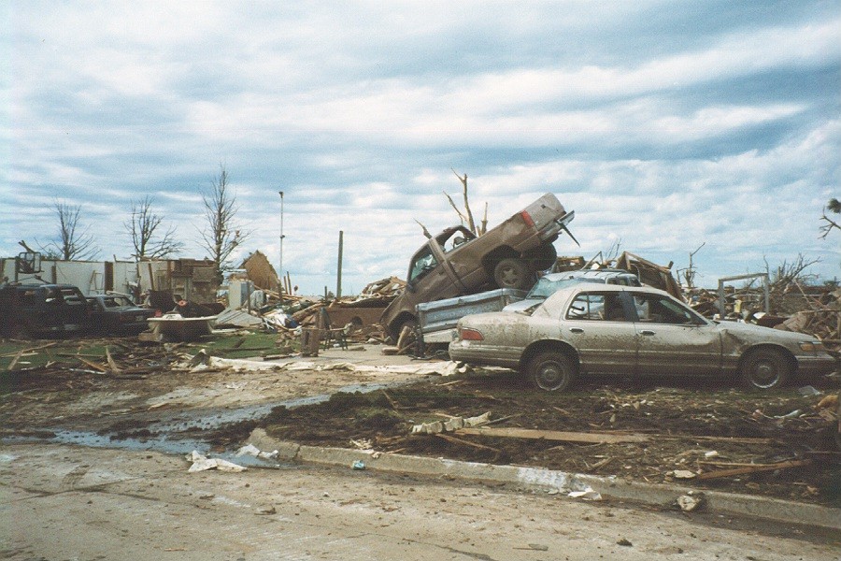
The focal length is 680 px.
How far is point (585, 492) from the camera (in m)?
5.746
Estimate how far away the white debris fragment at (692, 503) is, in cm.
543.4
